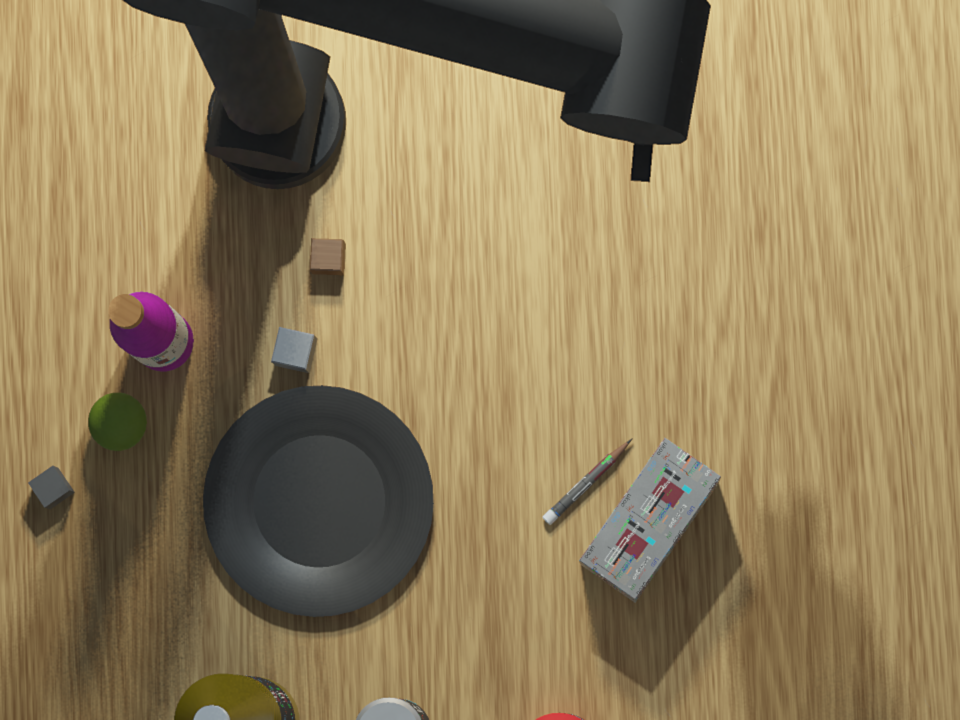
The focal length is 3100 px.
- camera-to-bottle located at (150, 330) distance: 2.9 m
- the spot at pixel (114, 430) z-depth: 3.0 m
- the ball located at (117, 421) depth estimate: 3.0 m
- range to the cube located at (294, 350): 3.0 m
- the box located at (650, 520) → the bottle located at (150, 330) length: 0.5 m
